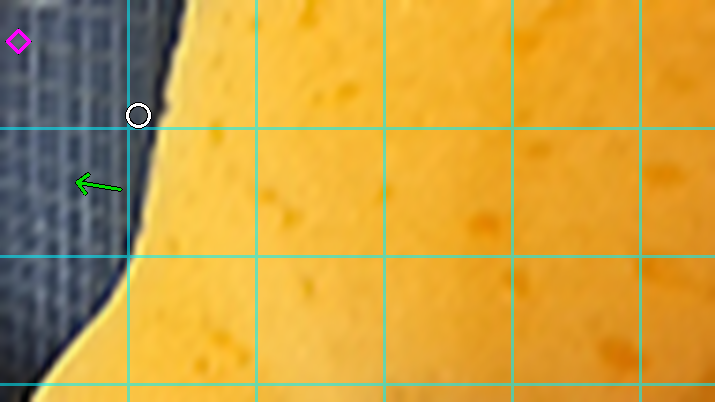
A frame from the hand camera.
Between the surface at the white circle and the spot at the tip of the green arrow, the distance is 148 millimetres.
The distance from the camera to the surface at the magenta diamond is 823 millimetres.
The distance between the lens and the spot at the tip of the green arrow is 828 millimetres.
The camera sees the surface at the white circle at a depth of 754 millimetres.
